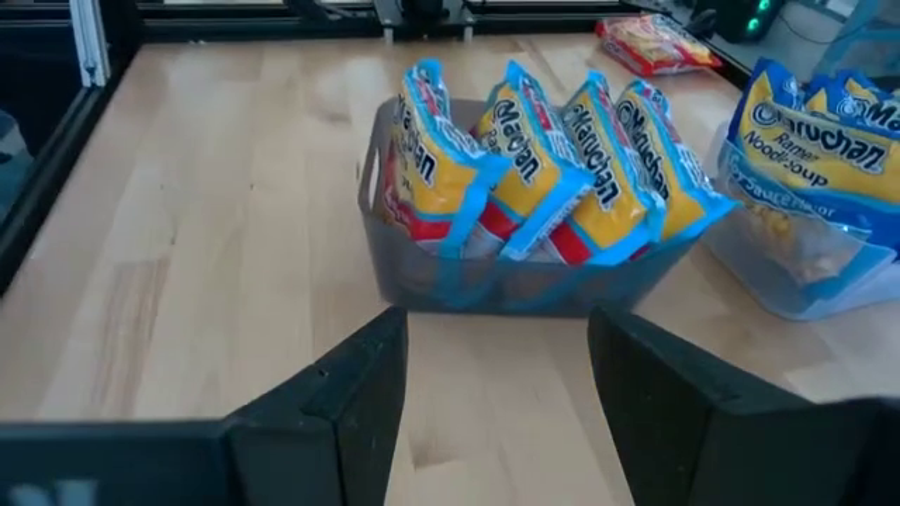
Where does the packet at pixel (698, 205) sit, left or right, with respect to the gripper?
right
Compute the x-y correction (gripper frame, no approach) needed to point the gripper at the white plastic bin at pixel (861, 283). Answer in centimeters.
right: 24.6 cm; down: 6.0 cm
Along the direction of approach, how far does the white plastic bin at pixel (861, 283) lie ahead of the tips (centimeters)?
16.4 cm
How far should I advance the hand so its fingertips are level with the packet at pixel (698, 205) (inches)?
5.2 in
